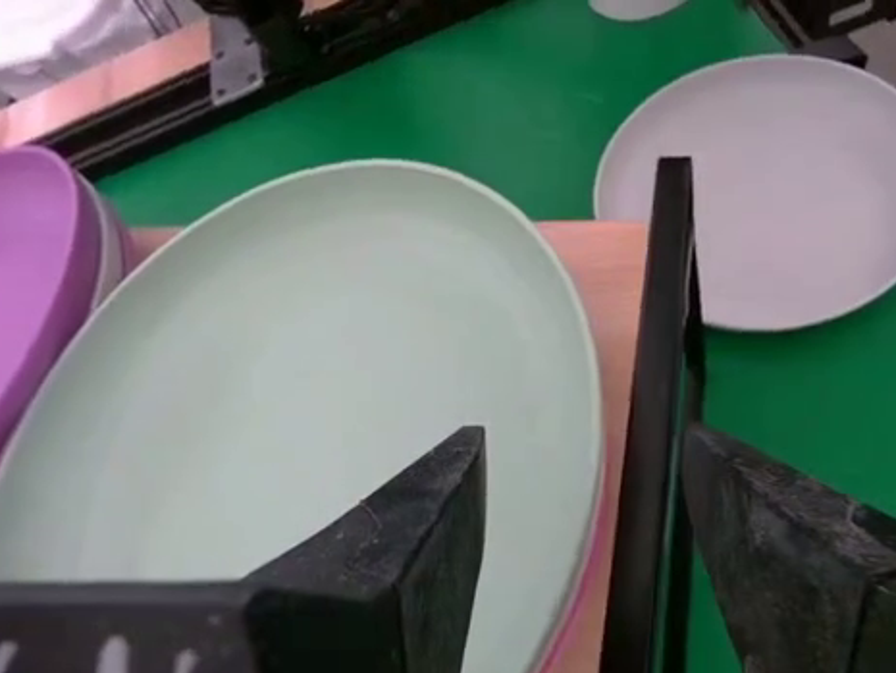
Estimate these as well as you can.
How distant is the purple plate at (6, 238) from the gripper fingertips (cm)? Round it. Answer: 32 cm
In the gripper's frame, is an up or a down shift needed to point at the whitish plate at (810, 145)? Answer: up
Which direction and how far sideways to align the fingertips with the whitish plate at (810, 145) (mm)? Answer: right: 165 mm
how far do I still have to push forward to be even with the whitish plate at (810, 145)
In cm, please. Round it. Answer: 32 cm
